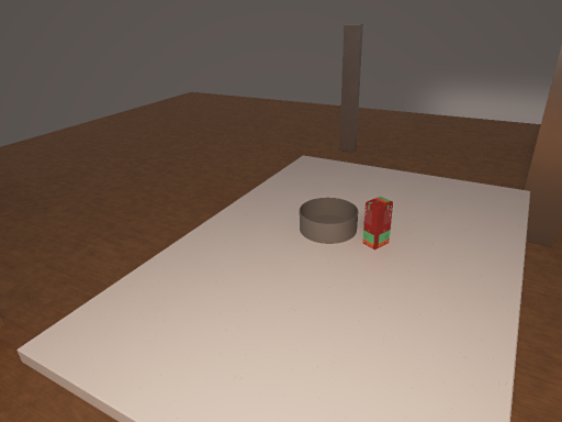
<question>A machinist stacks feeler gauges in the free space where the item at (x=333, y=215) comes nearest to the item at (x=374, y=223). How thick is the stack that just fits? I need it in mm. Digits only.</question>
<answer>30</answer>
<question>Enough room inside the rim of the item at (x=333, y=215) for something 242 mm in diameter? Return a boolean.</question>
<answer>False</answer>
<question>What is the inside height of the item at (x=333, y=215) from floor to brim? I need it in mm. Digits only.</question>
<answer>47</answer>
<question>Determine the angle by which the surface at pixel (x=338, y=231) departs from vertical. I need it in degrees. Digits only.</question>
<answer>1</answer>
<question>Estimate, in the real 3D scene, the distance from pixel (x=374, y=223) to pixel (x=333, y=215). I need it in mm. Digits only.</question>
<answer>178</answer>
